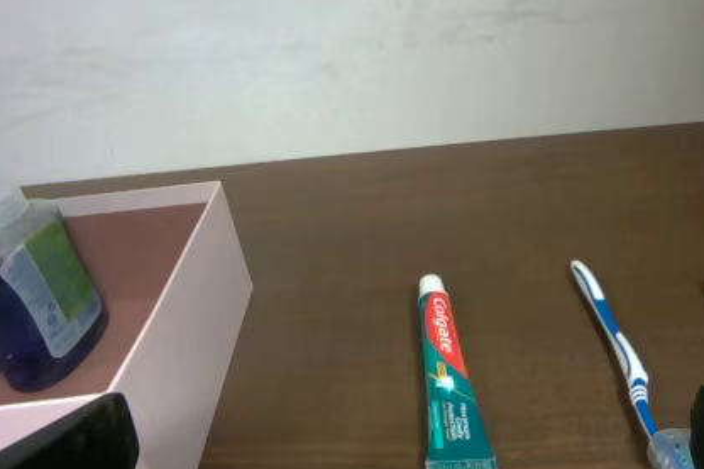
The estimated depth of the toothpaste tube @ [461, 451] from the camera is 26.9 cm.
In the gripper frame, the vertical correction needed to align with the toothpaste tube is 14.3 cm down.
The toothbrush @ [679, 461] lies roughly 4.6 cm from the fingertips.
